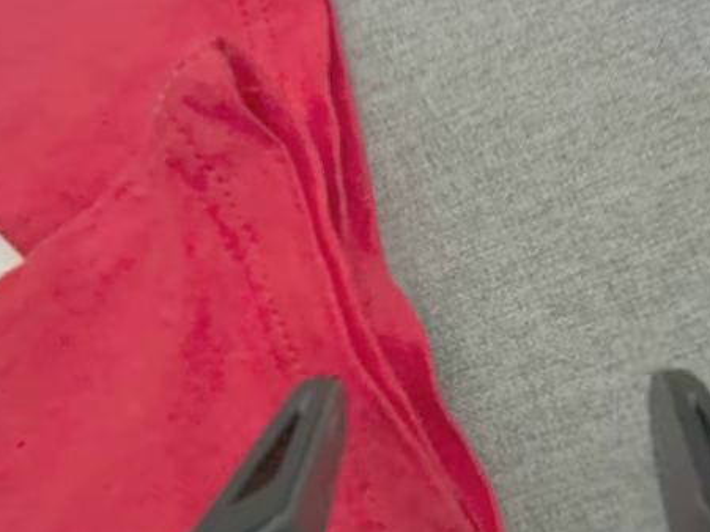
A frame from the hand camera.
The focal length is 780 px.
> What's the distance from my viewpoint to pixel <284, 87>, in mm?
158 mm
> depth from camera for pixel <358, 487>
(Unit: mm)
122 mm
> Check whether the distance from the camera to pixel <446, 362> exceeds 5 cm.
yes
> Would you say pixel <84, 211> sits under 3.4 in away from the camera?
no
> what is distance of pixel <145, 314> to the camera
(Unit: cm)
14.6 cm
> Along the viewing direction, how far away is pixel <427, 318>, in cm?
13.2 cm
